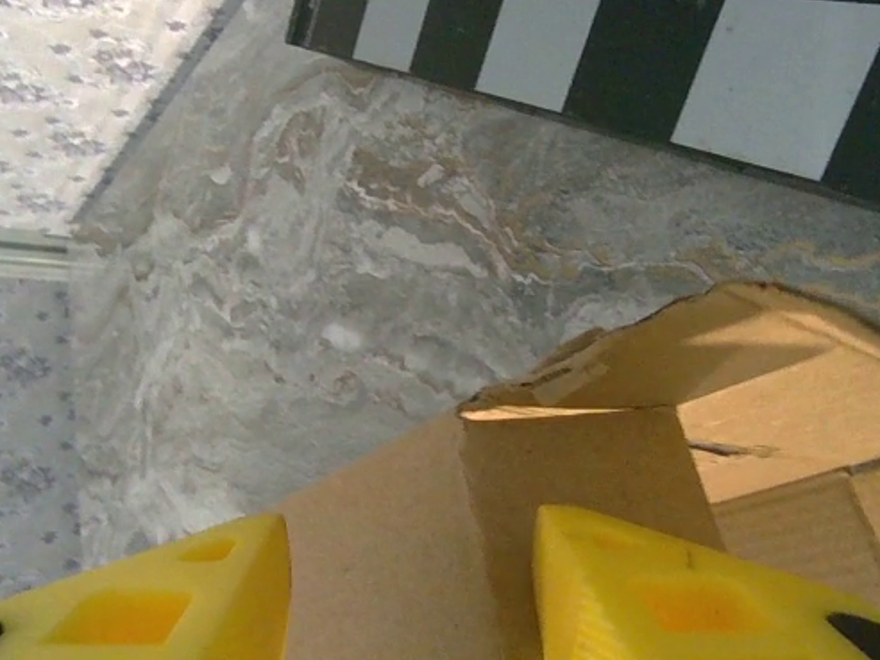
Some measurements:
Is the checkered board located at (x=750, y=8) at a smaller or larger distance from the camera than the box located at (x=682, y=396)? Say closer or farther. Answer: Farther.
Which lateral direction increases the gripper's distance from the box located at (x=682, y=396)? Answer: Left.
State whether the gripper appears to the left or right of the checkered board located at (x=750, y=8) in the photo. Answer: Left.
